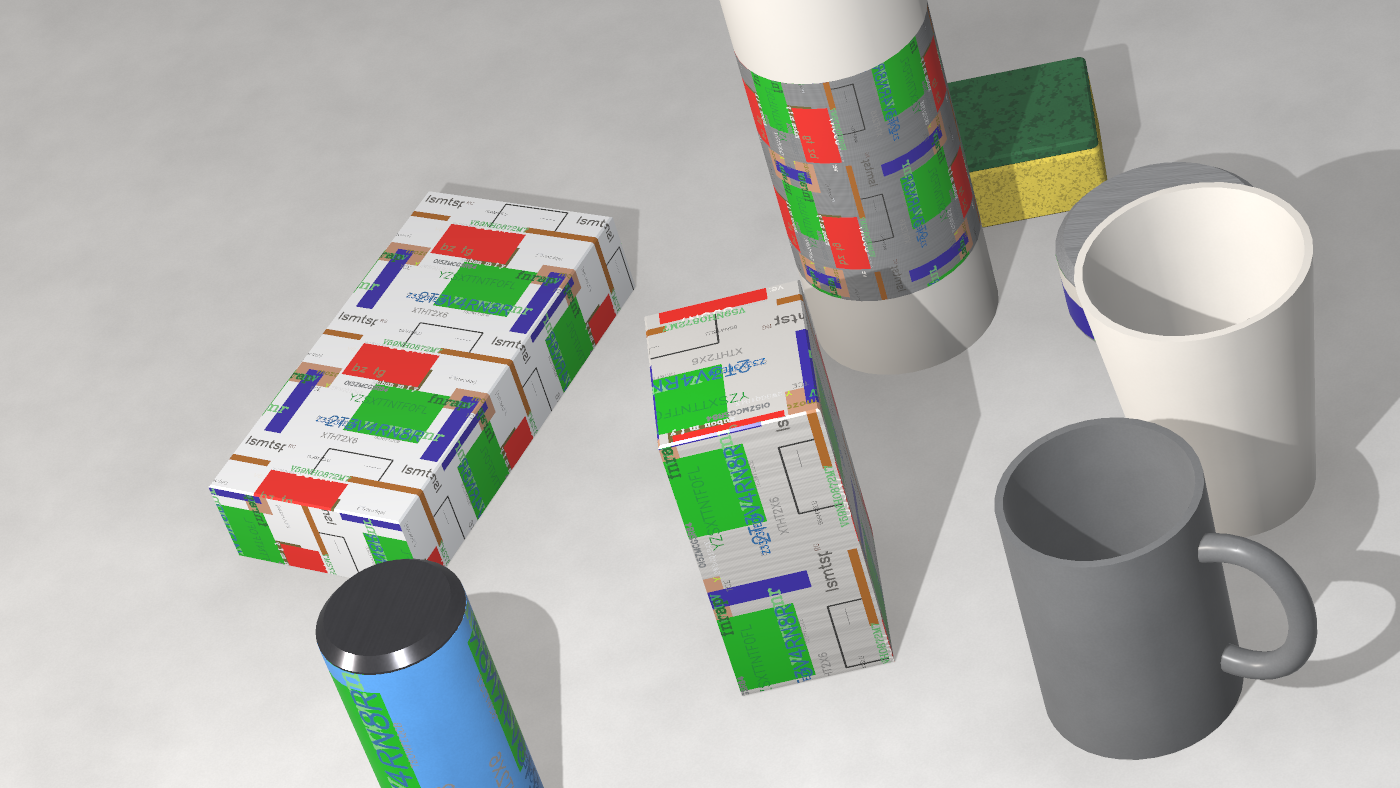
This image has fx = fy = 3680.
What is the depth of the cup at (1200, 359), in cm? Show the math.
Physical span ≈ 7.5 cm
Edge pixels: (1104, 361), (1313, 358)
Apparent span = √((1313 − 1104)² + (361 − 358)²) = 209 px
Distance = focal length × physical span / apparent span = 3680 × 7.5 / 209 = 132.1 cm
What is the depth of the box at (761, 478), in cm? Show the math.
Physical span ≈ 14.7 cm
Edge pixels: (710, 301), (820, 677)
Apparent span = √((820 − 710)² + (677 − 301)²) = 392 px
Distance = focal length × physical span / apparent span = 3680 × 14.7 / 392 = 138.0 cm
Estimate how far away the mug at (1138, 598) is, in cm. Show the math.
Physical span ≈ 12.0 cm
Edge pixels: (1028, 447), (1226, 718)
Apparent span = √((1226 − 1028)² + (718 − 447)²) = 336 px
Distance = focal length × physical span / apparent span = 3680 × 12.0 / 336 = 131.4 cm
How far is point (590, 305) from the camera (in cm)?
152.2
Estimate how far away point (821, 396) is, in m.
1.298
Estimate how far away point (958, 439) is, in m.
1.438
